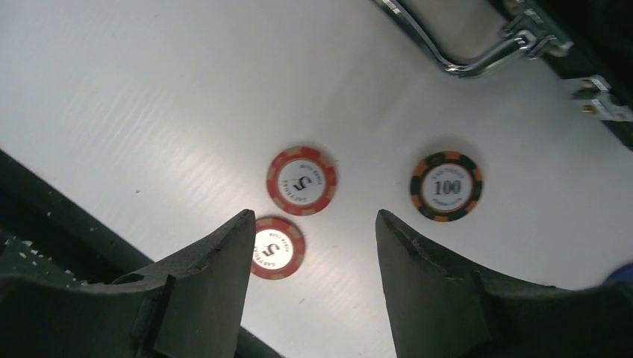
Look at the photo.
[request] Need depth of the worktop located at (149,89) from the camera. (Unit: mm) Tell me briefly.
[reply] Somewhere near 174mm.
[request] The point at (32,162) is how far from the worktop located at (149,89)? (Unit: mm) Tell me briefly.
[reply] approx 86mm
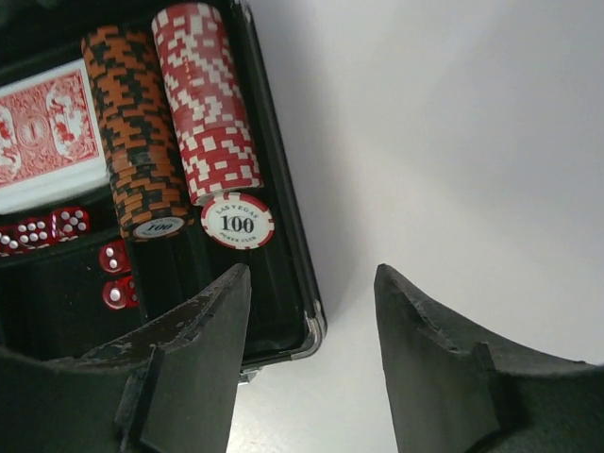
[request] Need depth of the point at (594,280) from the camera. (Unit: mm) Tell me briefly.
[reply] Somewhere near 208mm.
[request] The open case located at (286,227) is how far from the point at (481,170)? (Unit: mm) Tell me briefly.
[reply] approx 112mm
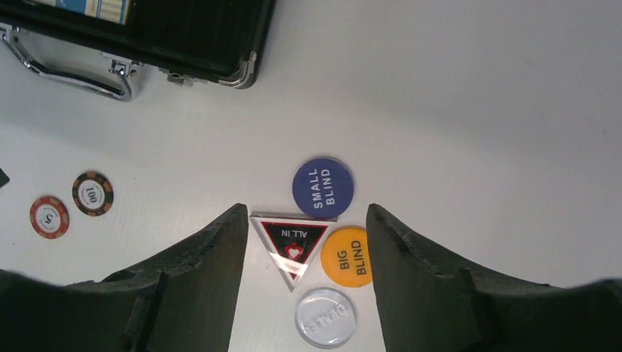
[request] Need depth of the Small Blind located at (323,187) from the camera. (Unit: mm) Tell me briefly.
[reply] Somewhere near 260mm.
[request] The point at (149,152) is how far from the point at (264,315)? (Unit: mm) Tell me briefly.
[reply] approx 171mm
